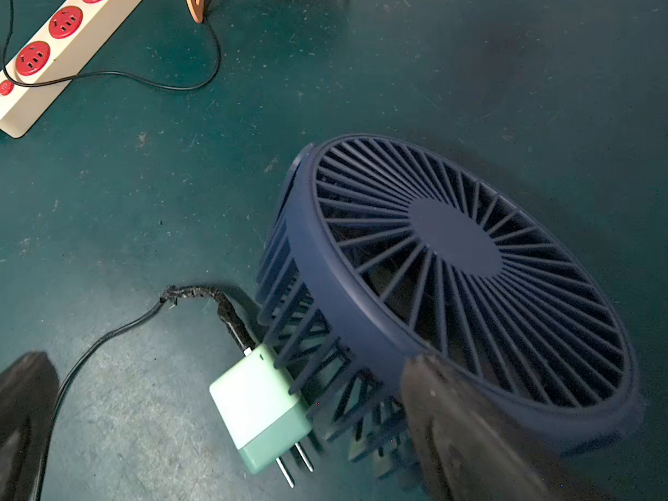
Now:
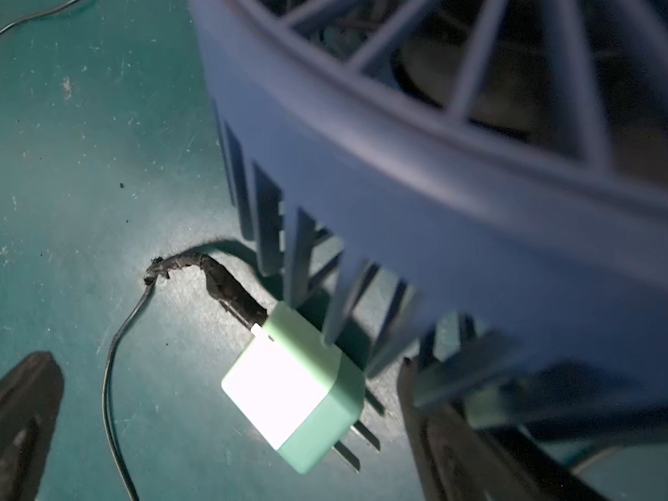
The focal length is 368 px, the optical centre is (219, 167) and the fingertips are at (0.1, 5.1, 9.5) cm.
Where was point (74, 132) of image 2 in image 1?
[135, 172]
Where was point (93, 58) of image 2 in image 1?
[171, 128]
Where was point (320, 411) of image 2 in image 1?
[282, 420]
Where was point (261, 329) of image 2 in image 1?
[253, 351]
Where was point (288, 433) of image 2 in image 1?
[252, 436]
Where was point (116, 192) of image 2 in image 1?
[154, 226]
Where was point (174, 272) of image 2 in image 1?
[185, 299]
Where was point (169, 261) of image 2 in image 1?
[186, 289]
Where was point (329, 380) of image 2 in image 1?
[295, 398]
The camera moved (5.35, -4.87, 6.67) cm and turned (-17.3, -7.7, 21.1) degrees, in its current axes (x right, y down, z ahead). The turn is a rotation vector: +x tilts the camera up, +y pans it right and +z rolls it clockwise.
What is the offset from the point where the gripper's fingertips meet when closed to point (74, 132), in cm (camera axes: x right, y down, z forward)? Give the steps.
In image 1: (135, 172)
Lens distortion: small
Without the rotation = (135, 172) rotated by (17.3, 7.7, -21.1) degrees = (170, 83)
Disparity in x = 170 - 74 = 96 px
Pixels from centre = 170 - 219 = -49 px
Depth = (focal length · move right - pixels from centre · move ahead) / disparity = (368 · 5.35 - (-49) · 6.67) / 96 = (1968.8 - (-326.83)) / 96 = 2295.63 / 96 = 23.9 cm
Right of the camera ≈ -9.5 cm
Down from the camera ≈ -2.1 cm
Offset = (right, down, depth) - fingertips = (-9.5, -2.1, 23.9) - (0.1, 5.1, 9.5) = (-9.6, -7.2, 14.4) cm
Would closing now pinch that exact spot? no
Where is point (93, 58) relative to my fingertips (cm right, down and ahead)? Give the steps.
In image 1: (171, 128)
Lens distortion: small
Without the rotation = (171, 128) rotated by (17.3, 7.7, -21.1) degrees = (186, 25)
Disparity in x = 186 - 93 = 93 px
Pixels from centre = 186 - 219 = -33 px
Depth = (focal length · move right - pixels from centre · move ahead) / disparity = (368 · 5.35 - (-33) · 6.67) / 93 = (1968.8 - (-220.11)) / 93 = 2188.91 / 93 = 23.5 cm
Right of the camera ≈ -8.1 cm
Down from the camera ≈ -6.5 cm
Offset = (right, down, depth) - fingertips = (-8.1, -6.5, 23.5) - (0.1, 5.1, 9.5) = (-8.2, -11.6, 14.0) cm
Would closing now pinch that exact spot? no
